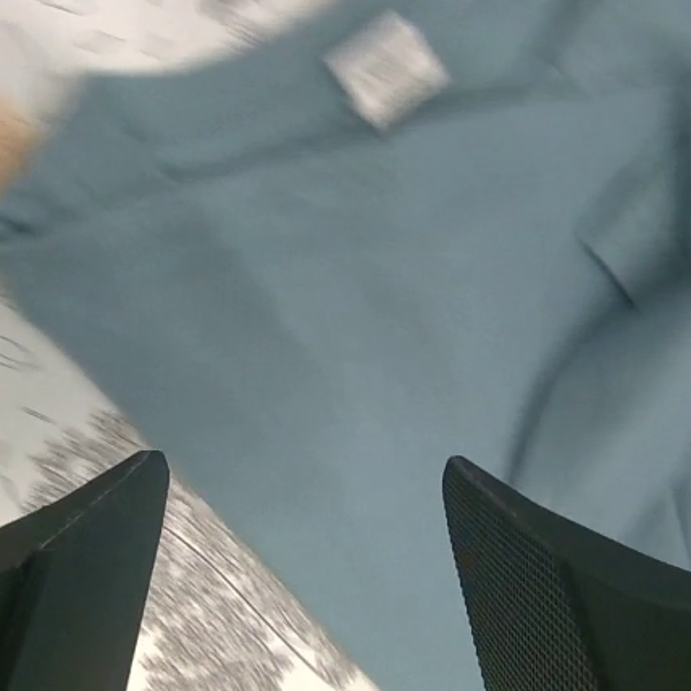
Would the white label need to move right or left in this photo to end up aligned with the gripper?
left
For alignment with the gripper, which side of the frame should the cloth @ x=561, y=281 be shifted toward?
left
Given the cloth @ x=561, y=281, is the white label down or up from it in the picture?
up
